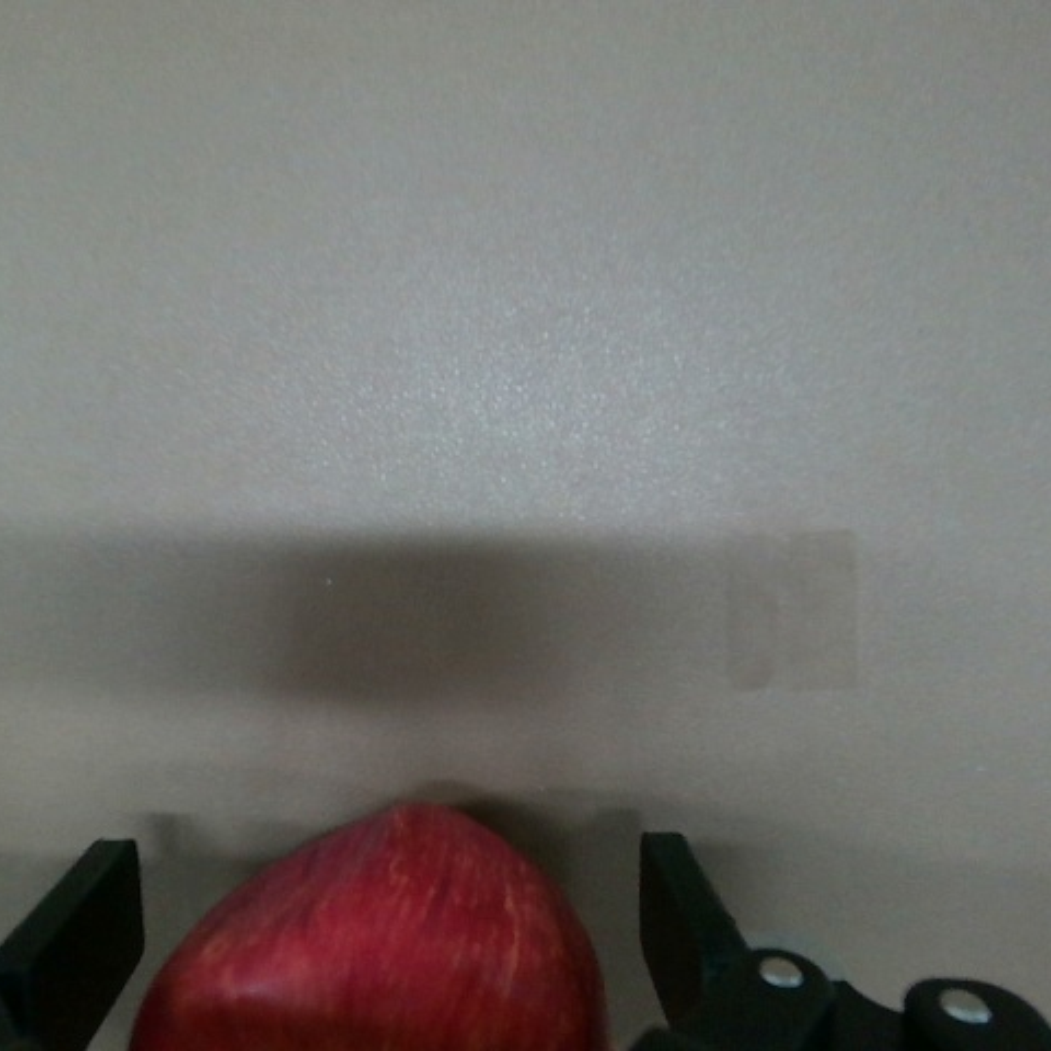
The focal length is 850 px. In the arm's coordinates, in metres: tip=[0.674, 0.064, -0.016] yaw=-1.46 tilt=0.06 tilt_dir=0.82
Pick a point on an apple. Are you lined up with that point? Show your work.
Apple: at (406, 931)
Going straight down, the gripper lands at: (395, 855)
Gap right in the picture ~ 0.006 m
Gap up in the picture ~ 0.009 m (measured in the arm's xy plane; from this camera angle, the point appears below the landing spot)
Picture right, in the arm's axes = (cos(yaw), sin(yaw)) = (cos(-1.46), sin(-1.46)) = (0.111, -0.994)
Picture up, in the arm's axes = (-sin(yaw), cos(yaw)) = (0.994, 0.111)
Move = gap right * picture right + gap up * picture up = 0.006 * (0.111, -0.994) + 0.009 * (0.994, 0.111) = (0.010, -0.005) m
New position = tip + move = (0.674, 0.064) + (0.010, -0.005) = (0.684, 0.059) m
Distance to move = sqrt(0.010**2 + (-0.005)**2) = 0.011 m
Lined up (within 0.02 m)? 0.011 < 0.02, so yes
